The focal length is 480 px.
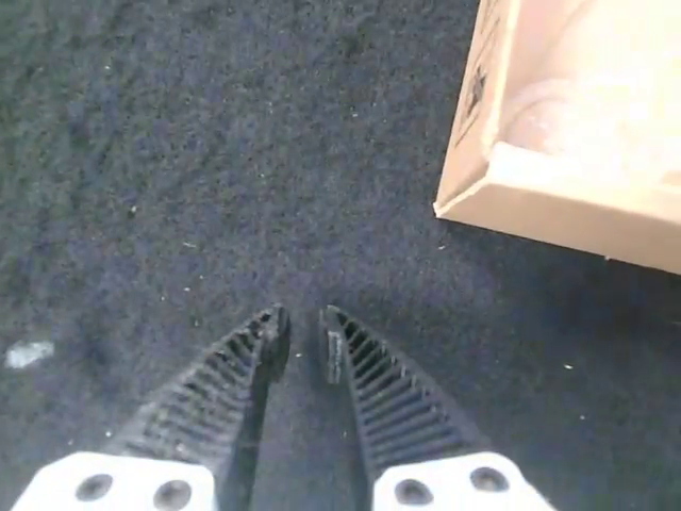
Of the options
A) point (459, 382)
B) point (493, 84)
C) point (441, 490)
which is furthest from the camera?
point (459, 382)

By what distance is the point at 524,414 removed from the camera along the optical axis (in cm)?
13.1

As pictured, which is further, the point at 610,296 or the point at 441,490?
the point at 610,296

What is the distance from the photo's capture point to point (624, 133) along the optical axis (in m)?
0.14

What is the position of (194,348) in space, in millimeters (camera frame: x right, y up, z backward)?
(-39, -28, -136)

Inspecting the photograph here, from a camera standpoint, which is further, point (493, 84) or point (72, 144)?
point (72, 144)

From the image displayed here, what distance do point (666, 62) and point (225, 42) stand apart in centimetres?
13.2

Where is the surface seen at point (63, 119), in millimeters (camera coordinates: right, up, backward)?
(-84, 41, -151)

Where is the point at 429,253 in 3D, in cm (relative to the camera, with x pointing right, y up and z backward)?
(2.8, -0.1, -14.3)

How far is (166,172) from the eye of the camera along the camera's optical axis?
14.8 centimetres

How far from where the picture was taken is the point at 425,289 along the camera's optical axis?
0.14 meters

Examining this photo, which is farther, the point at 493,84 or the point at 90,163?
the point at 90,163

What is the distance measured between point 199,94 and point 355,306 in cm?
8.1

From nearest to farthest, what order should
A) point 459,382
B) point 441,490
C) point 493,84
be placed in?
point 441,490, point 493,84, point 459,382

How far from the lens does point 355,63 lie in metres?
0.15

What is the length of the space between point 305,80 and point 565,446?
0.13 meters

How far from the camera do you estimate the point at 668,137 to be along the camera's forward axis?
13.9cm

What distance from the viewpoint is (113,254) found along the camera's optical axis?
0.14m

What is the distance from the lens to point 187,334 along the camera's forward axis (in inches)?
5.35

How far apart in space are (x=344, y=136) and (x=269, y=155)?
0.02 metres

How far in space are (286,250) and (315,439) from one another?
0.05 metres

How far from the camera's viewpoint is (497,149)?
0.300 feet

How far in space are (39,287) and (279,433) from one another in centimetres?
8.1
